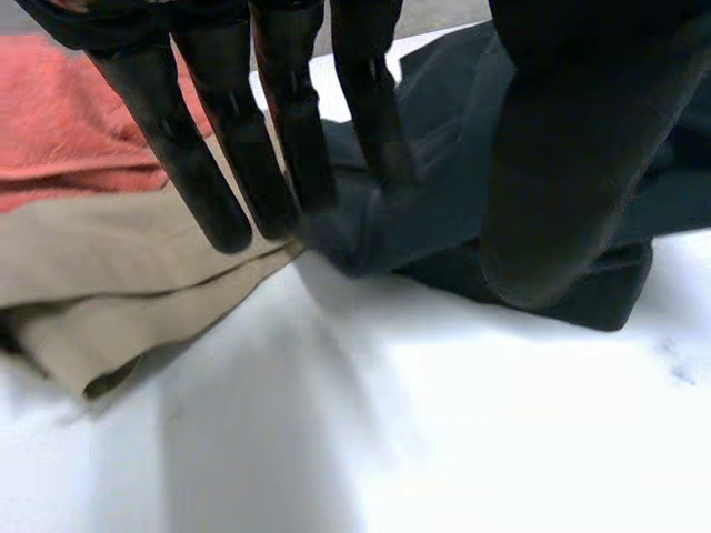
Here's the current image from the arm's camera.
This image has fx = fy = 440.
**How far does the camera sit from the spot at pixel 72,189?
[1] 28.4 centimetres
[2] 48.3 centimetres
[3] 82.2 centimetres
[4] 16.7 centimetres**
[1] 28.4 centimetres

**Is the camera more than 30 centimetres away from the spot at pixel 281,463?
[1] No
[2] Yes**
[1] No

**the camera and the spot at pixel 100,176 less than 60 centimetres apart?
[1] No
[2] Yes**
[2] Yes

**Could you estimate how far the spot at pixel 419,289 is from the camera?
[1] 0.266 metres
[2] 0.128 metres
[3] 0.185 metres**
[1] 0.266 metres

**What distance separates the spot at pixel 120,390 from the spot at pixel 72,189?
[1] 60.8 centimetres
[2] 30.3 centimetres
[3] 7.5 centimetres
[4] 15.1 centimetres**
[4] 15.1 centimetres

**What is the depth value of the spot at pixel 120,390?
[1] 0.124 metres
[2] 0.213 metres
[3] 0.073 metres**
[2] 0.213 metres

